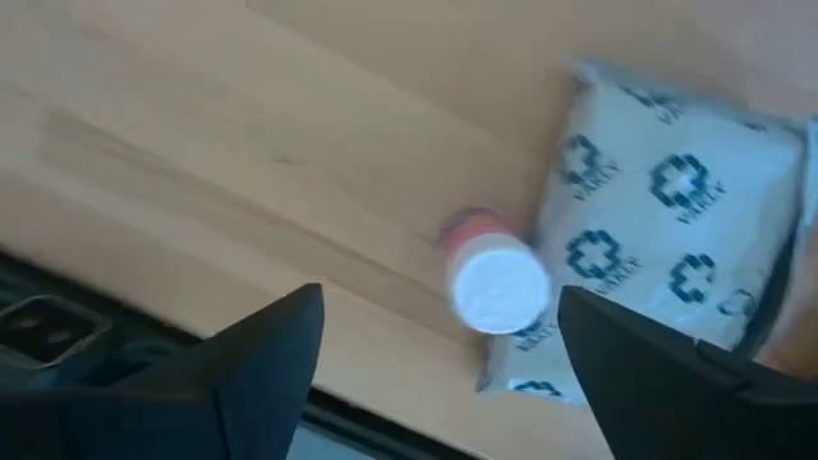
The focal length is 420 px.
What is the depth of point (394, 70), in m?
0.21
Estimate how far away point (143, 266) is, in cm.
24.3
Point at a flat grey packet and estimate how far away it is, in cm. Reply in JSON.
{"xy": [665, 219], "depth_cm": 16.8}
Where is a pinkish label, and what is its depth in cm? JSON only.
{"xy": [496, 284], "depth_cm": 15.0}
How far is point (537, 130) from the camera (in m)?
0.22
